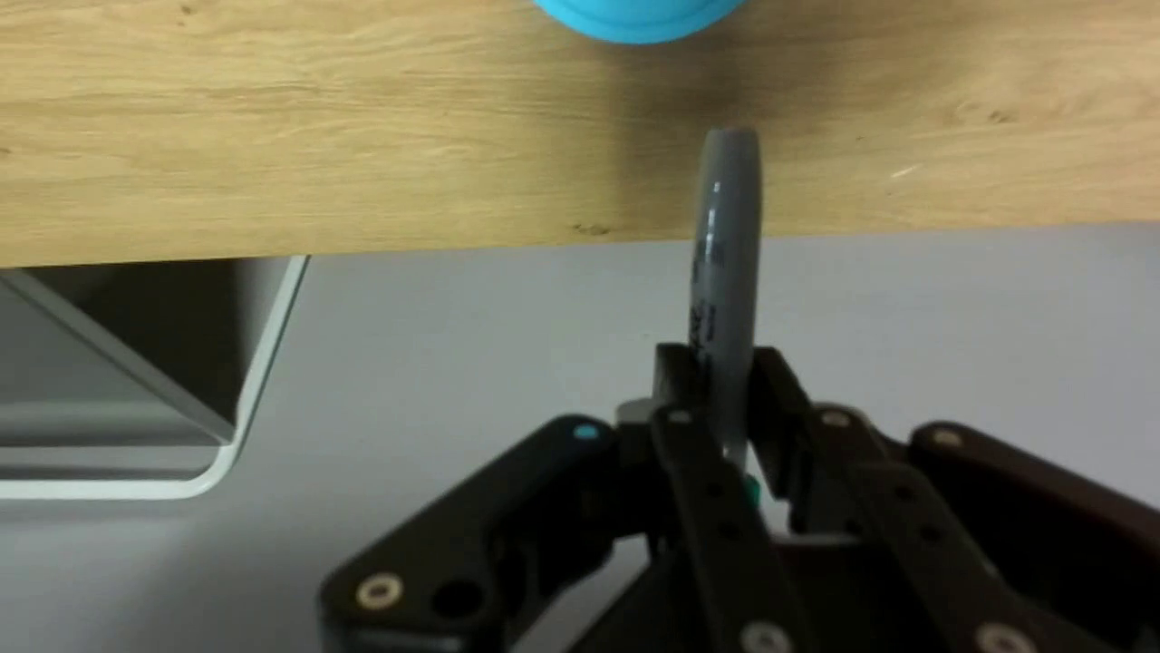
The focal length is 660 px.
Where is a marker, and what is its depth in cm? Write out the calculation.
Pixel: (728, 228)
Edge pixels: (691, 296), (756, 300)
Span in the image = √((756 - 691)² + (300 - 296)²) = 65 px
True span ≈ 1.5 cm
Distance from the camera = focal length · true span / span in the image = 660 · 1.5 / 65 = 15.2 cm
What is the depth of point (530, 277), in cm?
86.2
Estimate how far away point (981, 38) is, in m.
0.324
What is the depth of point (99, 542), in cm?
77.2
